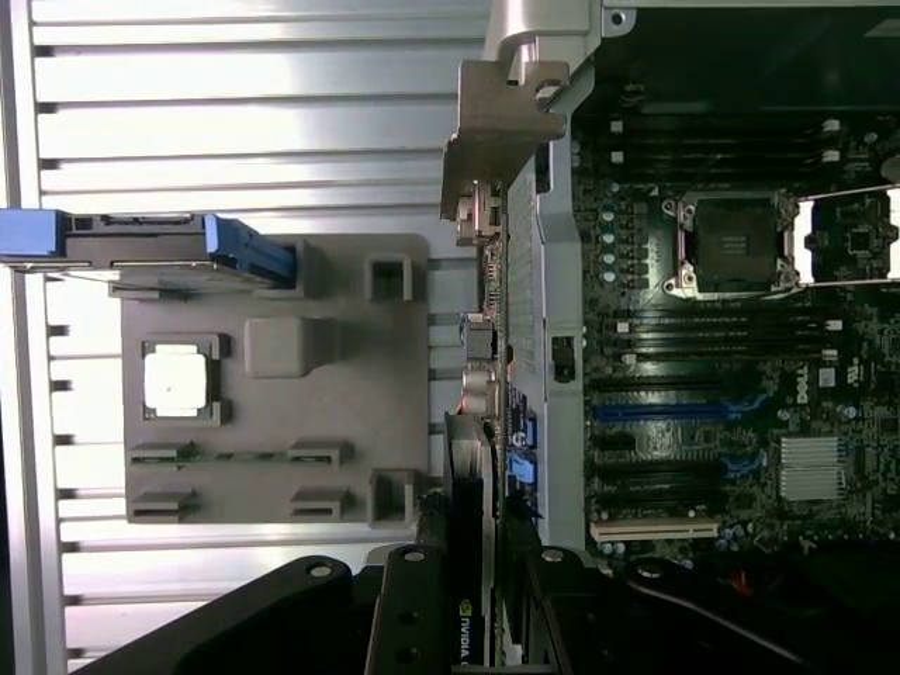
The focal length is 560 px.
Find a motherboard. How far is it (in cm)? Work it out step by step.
Location: (741, 253)
Edges: (736, 116), (736, 550)
Size in pixels = 550 - 116 = 434 px
Physical size: about 30.4 cm
Distance = focal length * physical size / size in pixels = 560 * 30.4 / 434 = 39.2 cm
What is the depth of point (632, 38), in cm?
26.5
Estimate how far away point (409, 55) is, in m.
0.397
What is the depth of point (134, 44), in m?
0.396
